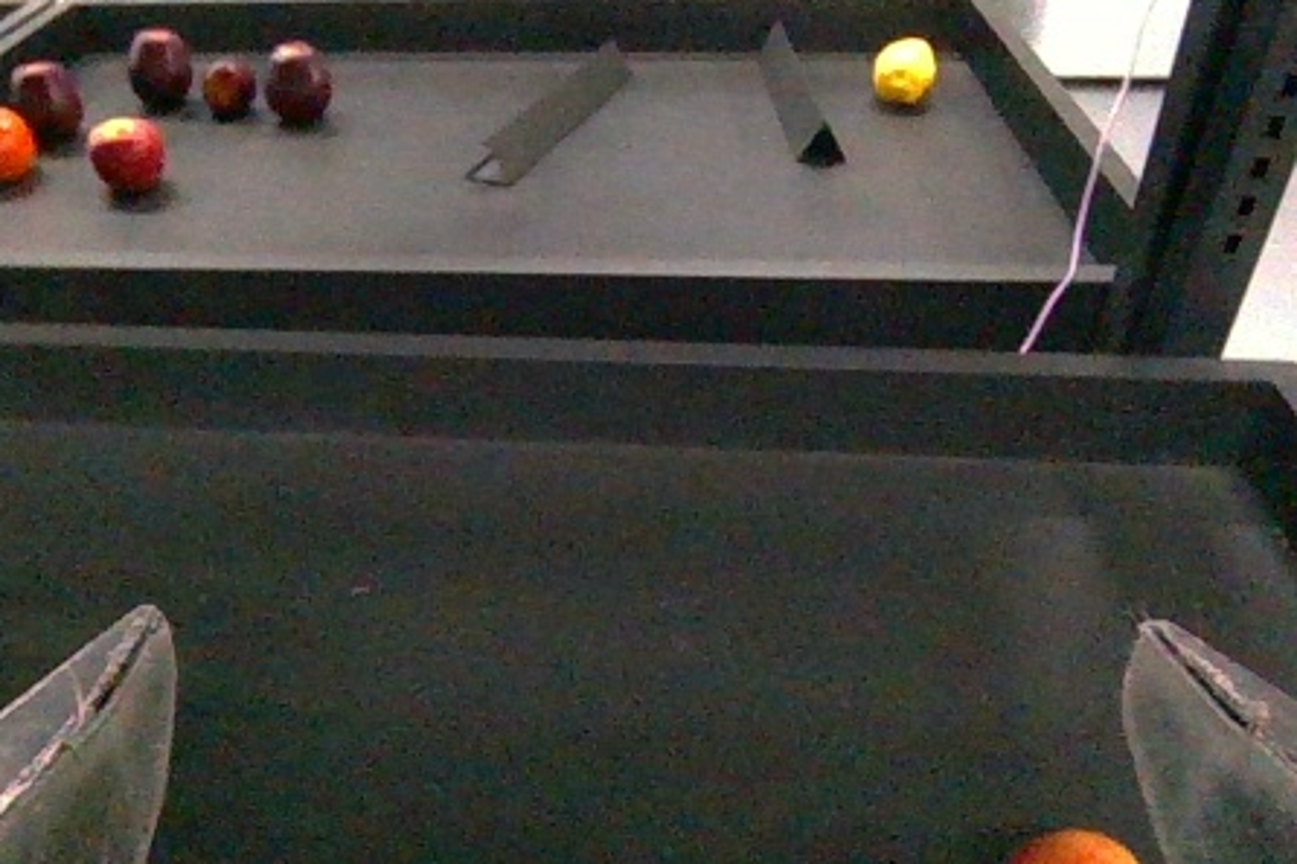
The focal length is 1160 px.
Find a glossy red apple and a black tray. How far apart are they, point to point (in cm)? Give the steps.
Glossy red apple: pixel (129, 144), depth ~ 112.2 cm
Black tray: pixel (641, 690), depth ~ 62.0 cm
Gap across the image ~ 61.1 cm
Depth gap = 112.2 - 62.0 = 50.2 cm
Distance = sqrt(gap across the image**2 + depth gap**2) = sqrt(61.1**2 + 50.2**2) = 79.1 cm
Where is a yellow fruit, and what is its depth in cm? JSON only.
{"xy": [905, 65], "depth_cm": 129.8}
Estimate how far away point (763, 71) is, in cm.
142.8
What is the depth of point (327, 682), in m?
0.629
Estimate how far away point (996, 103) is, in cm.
130.7
